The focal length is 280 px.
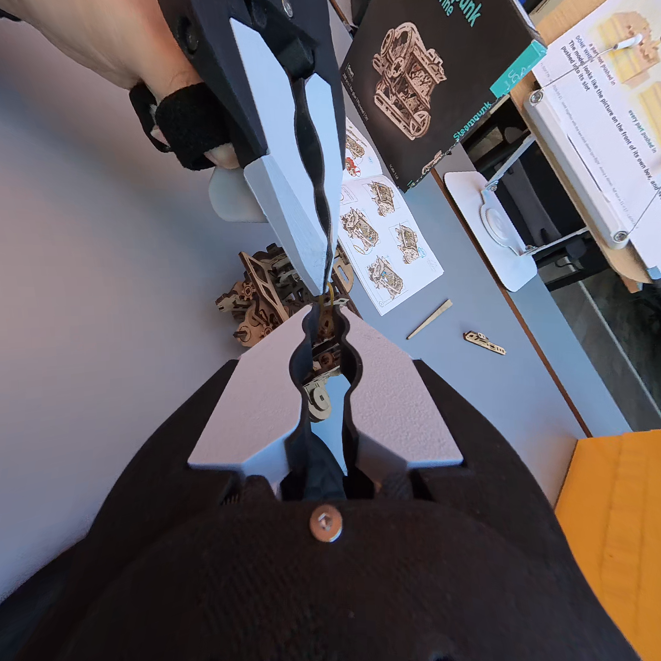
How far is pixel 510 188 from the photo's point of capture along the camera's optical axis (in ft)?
3.851

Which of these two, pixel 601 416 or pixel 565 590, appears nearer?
pixel 565 590

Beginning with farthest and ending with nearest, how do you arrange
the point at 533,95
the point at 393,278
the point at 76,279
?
the point at 533,95 → the point at 393,278 → the point at 76,279

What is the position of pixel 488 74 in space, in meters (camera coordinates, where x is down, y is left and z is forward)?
(-0.242, -0.149, 0.262)

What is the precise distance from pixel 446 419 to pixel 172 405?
0.156m

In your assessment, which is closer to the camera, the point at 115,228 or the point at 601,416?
the point at 115,228

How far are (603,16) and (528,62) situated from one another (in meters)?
0.170

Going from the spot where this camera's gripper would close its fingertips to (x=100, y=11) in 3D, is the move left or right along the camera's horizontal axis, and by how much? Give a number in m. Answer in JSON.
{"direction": "left", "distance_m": 0.084}

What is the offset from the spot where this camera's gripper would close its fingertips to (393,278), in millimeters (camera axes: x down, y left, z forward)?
(-44, -71, 154)

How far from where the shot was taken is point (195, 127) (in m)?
0.110

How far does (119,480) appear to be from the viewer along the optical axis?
2.41 inches

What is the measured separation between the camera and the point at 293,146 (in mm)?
114

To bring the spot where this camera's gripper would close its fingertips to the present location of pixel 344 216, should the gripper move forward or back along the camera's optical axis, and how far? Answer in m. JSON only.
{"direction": "forward", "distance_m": 0.136}

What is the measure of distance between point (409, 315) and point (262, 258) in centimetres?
19.0

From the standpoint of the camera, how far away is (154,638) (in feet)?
0.126

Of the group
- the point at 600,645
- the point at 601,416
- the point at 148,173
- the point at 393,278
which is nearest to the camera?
the point at 600,645

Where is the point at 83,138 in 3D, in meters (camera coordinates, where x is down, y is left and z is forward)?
(-0.130, 0.167, 0.188)

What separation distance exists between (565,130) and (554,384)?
338 mm

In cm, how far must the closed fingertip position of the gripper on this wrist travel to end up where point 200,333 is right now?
9.3

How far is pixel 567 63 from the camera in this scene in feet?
1.040

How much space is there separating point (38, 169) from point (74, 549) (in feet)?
0.688

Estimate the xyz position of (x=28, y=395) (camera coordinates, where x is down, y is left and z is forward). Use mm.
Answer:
(32, 148, 136)

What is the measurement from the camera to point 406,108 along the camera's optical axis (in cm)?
33.0

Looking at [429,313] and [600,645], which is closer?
[600,645]

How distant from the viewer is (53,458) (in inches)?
5.26

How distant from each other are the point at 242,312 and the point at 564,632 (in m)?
0.180

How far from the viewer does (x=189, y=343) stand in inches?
7.11
